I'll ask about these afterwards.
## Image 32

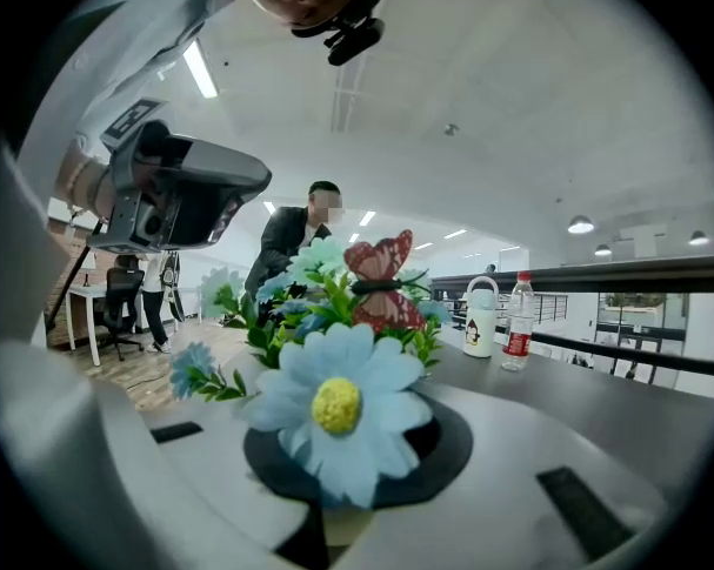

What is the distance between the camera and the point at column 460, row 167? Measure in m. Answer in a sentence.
In camera coordinates, the point at column 460, row 167 has a depth of 2.66 metres.

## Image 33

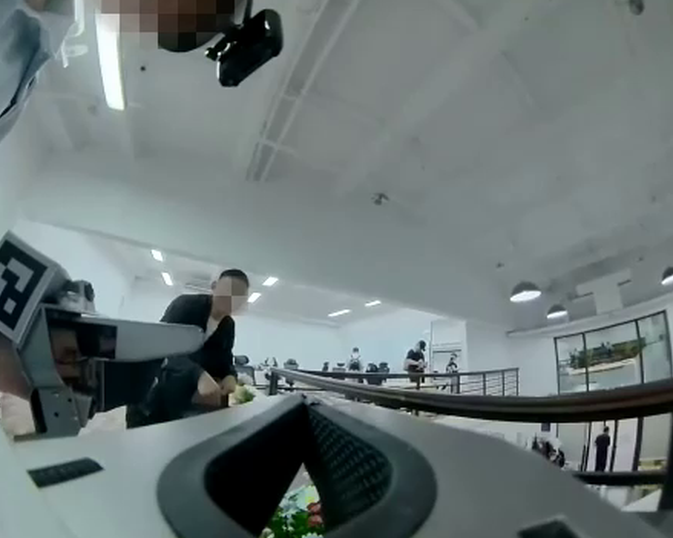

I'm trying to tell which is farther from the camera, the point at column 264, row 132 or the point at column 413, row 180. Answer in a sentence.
Of the two, the point at column 264, row 132 and the point at column 413, row 180, the farther is the point at column 413, row 180.

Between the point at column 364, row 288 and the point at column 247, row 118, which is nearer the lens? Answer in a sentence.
Of the point at column 364, row 288 and the point at column 247, row 118, the one nearer the lens is the point at column 247, row 118.

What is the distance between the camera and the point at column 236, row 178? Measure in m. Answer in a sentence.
The point at column 236, row 178 is at a depth of 2.86 metres.

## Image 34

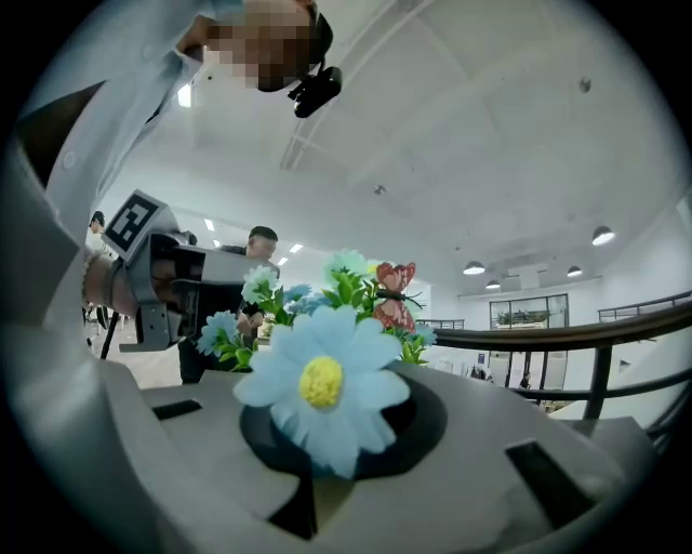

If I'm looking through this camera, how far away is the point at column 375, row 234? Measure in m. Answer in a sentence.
In camera coordinates, the point at column 375, row 234 has a depth of 3.58 metres.

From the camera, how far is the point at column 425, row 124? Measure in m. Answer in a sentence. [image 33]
The point at column 425, row 124 appears at a camera distance of 2.44 metres.

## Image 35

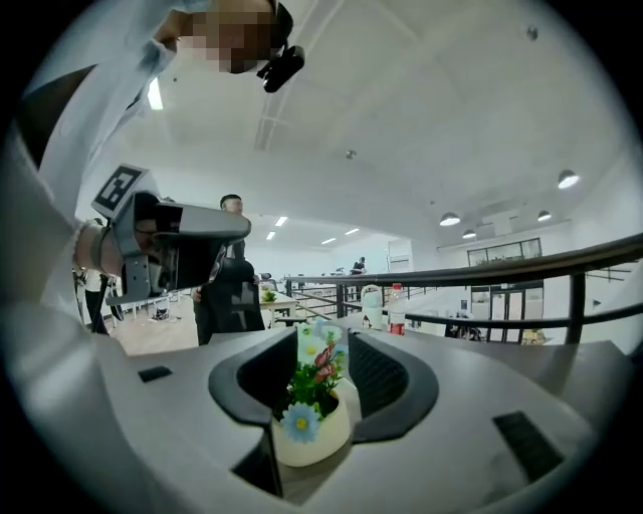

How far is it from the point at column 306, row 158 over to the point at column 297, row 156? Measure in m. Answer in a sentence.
Going straight from the point at column 306, row 158 to the point at column 297, row 156 covers 0.20 metres.

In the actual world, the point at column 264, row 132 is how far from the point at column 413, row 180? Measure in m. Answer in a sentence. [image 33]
Taking depth into account, the point at column 264, row 132 and the point at column 413, row 180 are 2.11 metres apart.

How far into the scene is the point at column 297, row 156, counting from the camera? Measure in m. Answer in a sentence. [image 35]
Seen from the camera, the point at column 297, row 156 lies at a depth of 2.79 metres.

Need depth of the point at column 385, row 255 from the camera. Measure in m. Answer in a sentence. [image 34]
The point at column 385, row 255 appears at a camera distance of 3.76 metres.

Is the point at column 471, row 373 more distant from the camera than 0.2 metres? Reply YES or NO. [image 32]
YES

